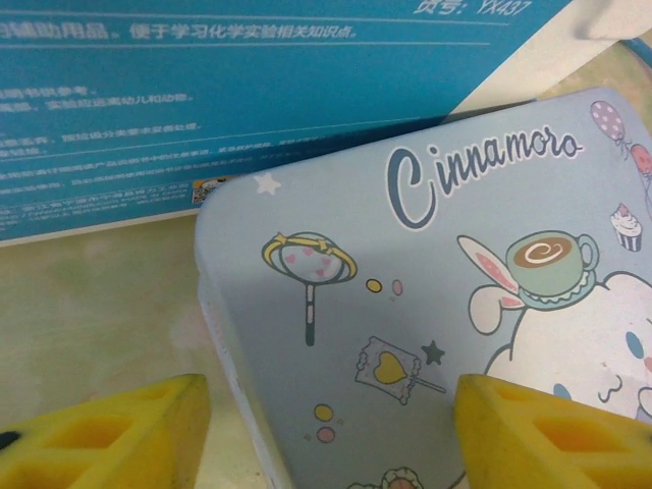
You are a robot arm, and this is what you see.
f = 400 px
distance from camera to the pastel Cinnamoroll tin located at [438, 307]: 0.099 m
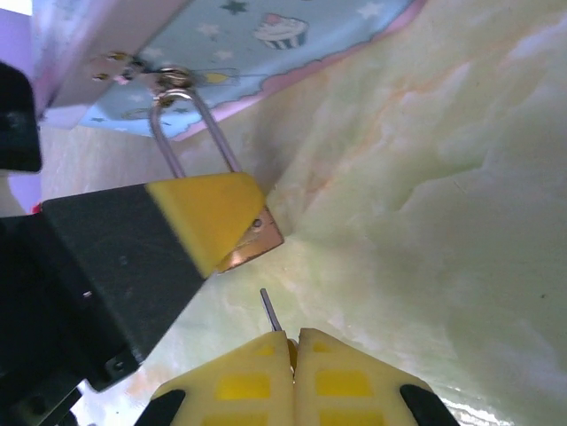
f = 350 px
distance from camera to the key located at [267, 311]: 0.151 m
